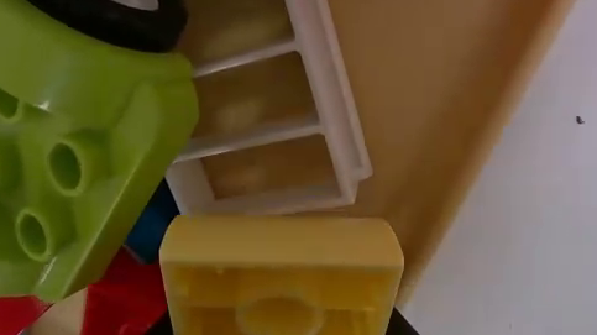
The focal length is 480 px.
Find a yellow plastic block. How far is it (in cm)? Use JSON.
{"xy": [281, 301], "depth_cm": 7.1}
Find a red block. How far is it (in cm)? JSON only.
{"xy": [124, 305], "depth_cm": 11.2}
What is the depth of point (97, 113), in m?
0.068
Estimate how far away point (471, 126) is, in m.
0.097
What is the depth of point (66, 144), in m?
0.071
